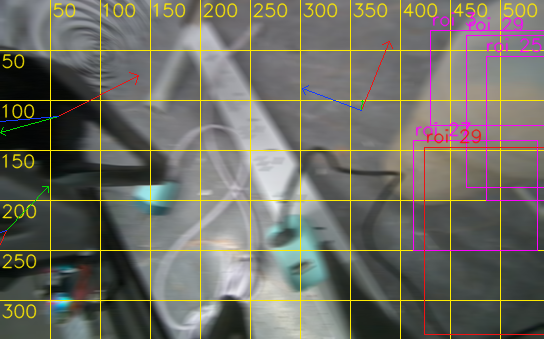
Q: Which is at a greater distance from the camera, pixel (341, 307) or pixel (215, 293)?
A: pixel (215, 293)
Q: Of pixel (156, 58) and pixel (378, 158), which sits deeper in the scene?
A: pixel (156, 58)
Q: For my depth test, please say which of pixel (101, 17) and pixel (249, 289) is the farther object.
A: pixel (101, 17)
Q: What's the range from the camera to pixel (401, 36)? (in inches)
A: 9.3
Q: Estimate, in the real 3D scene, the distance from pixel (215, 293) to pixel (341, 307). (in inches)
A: 7.1
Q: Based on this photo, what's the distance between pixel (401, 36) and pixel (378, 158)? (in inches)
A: 6.1
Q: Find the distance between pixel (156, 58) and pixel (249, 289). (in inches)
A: 15.7
